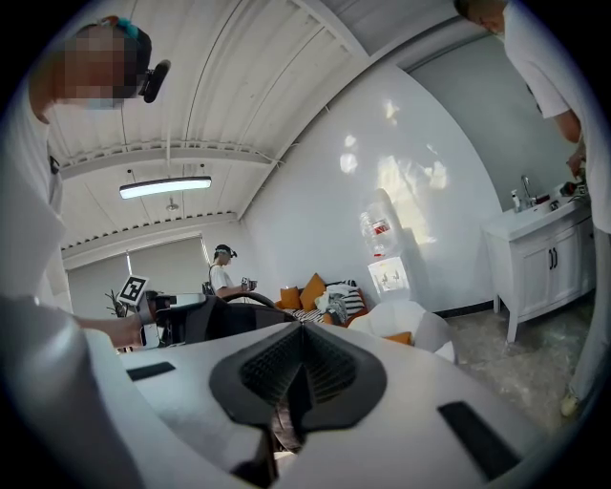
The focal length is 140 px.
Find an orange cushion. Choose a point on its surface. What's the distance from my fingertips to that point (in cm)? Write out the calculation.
Where the fingertips would meet: pixel (297, 316), depth ≈ 10.7 cm
Orange cushion: pixel (315, 289), depth ≈ 194.9 cm
Forward = object depth - fingertip depth = 194.9 - 10.7 = 184.2 cm
Right of the fingertips ≈ 13.5 cm
Down from the fingertips ≈ 51.1 cm
Distance = sqrt(forward^2 + right^2 + down^2) = sqrt(184.2^2 + 13.5^2 + 51.1^2) = 191.6 cm
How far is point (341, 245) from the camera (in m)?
1.735
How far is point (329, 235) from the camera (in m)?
1.824
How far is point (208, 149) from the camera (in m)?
1.410
